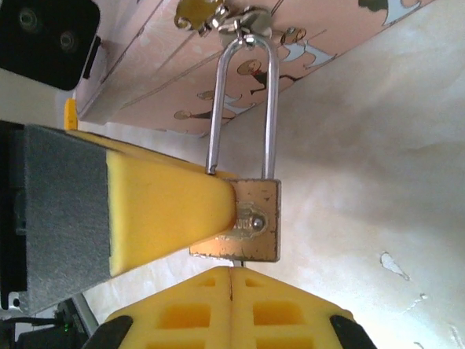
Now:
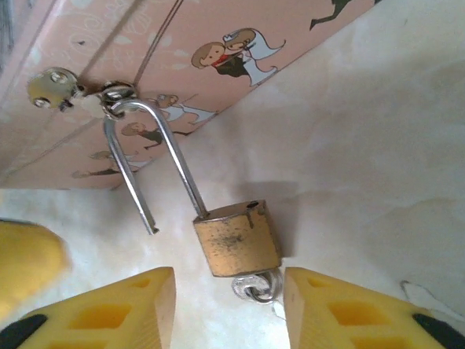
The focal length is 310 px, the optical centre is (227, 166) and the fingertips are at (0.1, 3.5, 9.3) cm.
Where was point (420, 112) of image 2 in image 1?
out of view
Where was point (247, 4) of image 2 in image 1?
out of view
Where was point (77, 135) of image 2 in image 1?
[197, 69]
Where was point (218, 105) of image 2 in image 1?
[340, 47]
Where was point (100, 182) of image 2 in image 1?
[195, 127]
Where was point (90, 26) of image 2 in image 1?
out of view
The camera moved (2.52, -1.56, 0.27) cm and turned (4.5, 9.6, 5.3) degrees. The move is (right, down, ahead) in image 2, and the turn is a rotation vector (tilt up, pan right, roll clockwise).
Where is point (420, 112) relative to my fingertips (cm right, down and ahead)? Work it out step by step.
In image 1: out of view, so can't triangulate
Estimated depth ≈ 9.7 cm
Right of the camera = (x - centre x) · depth / focal length = (420 - 227) · 9.7 / 310 = 6.0 cm
Down from the camera = (y - centre y) · depth / focal length = (112 - 166) · 9.7 / 310 = -1.7 cm
From the fingertips = (right, down, depth) - fingertips = (6.0, -1.7, 9.7) - (0.1, 3.5, 9.3) = (5.9, -5.2, 0.4) cm
If I closed now, would that point be between the fingertips? no
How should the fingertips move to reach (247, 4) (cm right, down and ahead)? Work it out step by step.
In image 1: out of view, so can't triangulate
Estimated depth ≈ 9.2 cm
Right of the camera = (x - centre x) · depth / focal length = (247 - 227) · 9.2 / 310 = 0.6 cm
Down from the camera = (y - centre y) · depth / focal length = (4 - 166) · 9.2 / 310 = -4.8 cm
From the fingertips = (right, down, depth) - fingertips = (0.6, -4.8, 9.2) - (0.1, 3.5, 9.3) = (0.5, -8.3, -0.1) cm
If I closed now, would that point be between the fingertips? no
